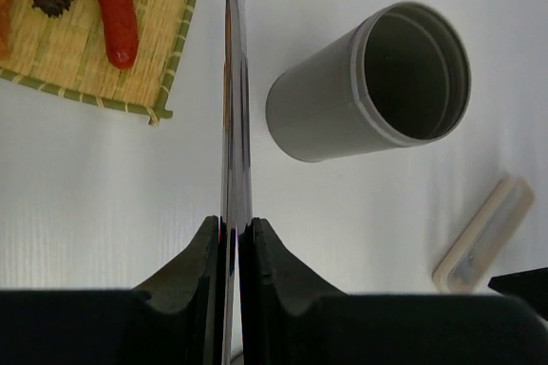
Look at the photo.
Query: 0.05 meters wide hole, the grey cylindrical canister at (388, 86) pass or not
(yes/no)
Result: No.
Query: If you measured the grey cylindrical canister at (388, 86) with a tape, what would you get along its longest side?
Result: 0.176 meters.
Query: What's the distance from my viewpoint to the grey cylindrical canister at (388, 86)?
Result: 0.344 meters.
